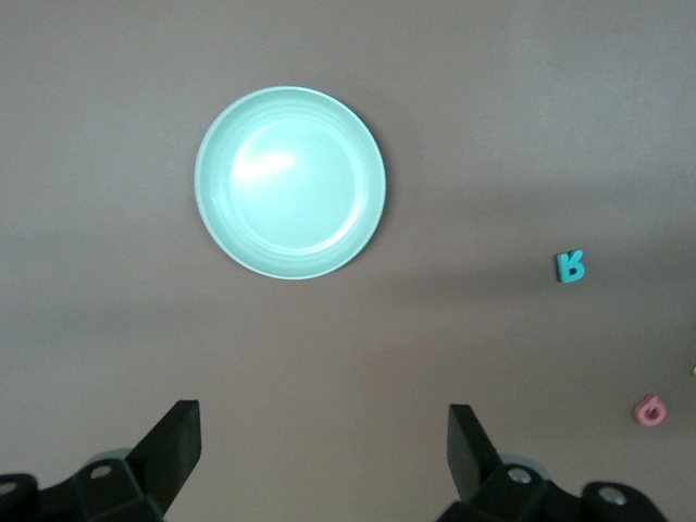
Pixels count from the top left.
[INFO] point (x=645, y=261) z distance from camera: 483mm
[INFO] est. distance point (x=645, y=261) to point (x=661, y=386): 163mm
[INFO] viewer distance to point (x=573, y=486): 544mm
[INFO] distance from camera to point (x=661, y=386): 515mm
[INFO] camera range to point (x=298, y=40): 434mm
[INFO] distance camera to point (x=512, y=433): 529mm
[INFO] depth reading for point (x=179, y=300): 495mm
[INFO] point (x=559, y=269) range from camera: 482mm
